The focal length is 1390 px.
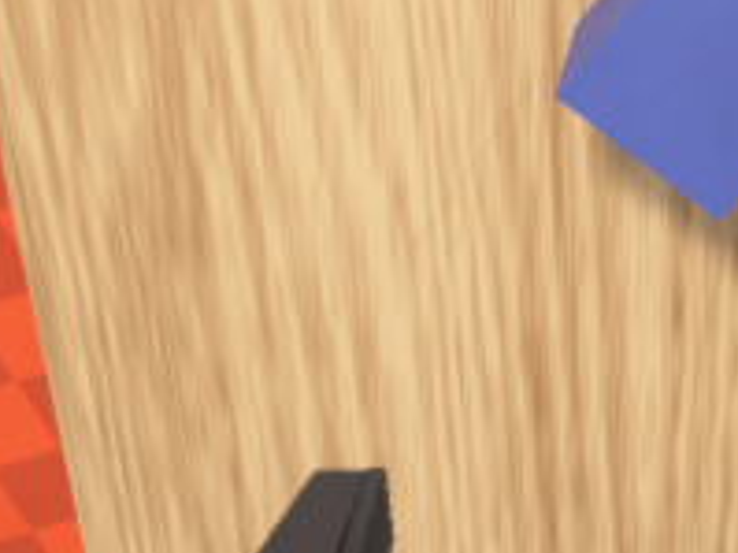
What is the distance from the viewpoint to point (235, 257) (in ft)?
1.36

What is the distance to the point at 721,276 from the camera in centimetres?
38.1

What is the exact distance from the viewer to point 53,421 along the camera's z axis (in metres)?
0.46

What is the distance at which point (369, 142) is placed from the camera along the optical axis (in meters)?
0.39
